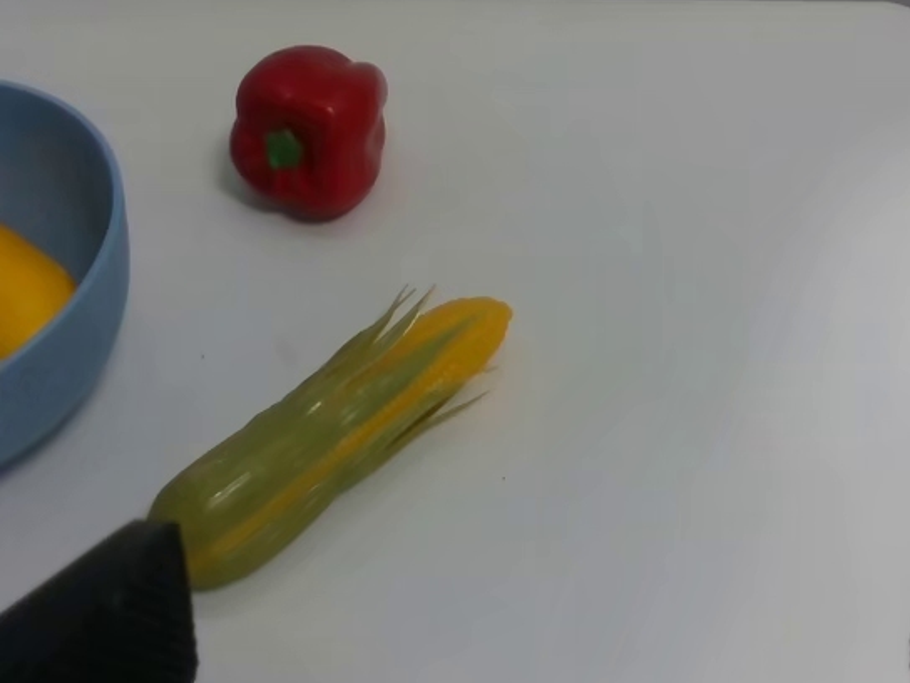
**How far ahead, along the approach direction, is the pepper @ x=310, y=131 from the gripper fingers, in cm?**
40.5 cm

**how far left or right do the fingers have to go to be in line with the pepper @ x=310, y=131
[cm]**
10.2 cm left

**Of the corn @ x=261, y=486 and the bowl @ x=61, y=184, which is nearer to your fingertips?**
The corn

